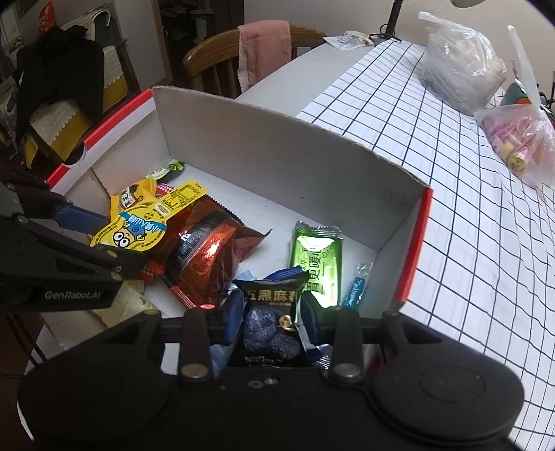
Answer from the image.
Input: Distance between point (81,99) and point (288,257) please
Measure in cm. Roughly is fine.
Output: 156
Input: how far away is point (187,44) from the camera in this shot
Measure in cm. Roughly is fine.
Output: 226
Input: does point (239,154) sit closer to the lens than point (471,188) does
Output: Yes.
